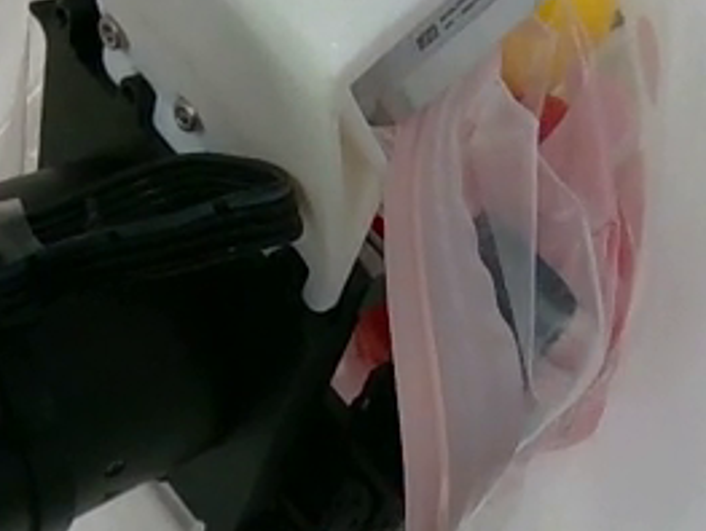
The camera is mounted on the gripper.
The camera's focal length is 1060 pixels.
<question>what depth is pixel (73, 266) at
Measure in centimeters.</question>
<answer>15.5 cm.</answer>
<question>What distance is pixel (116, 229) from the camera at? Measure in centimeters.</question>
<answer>15.4 cm.</answer>
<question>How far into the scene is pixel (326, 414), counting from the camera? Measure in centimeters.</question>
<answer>18.7 cm.</answer>
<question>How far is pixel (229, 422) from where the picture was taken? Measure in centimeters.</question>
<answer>18.7 cm.</answer>
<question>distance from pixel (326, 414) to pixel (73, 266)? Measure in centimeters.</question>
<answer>5.4 cm.</answer>
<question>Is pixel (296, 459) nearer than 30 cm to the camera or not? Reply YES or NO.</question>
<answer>YES.</answer>
